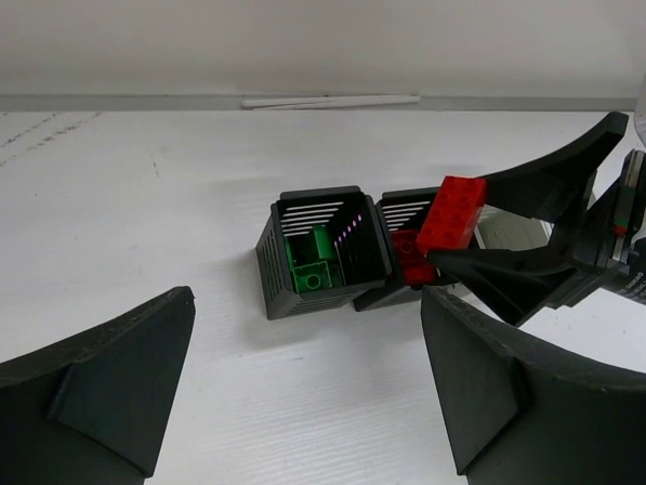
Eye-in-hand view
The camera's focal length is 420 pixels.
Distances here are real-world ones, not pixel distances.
The distance of the point at (258,106) from the point at (343,238) is about 0.20 m.
The distance of the point at (614,376) from the point at (202,161) is about 0.42 m.
The distance of the point at (277,182) from the point at (342,133) is about 0.11 m.
The range from the camera to the point at (127,191) is 0.40 m.
In this image, the depth of the point at (614,376) is roughly 0.07 m.
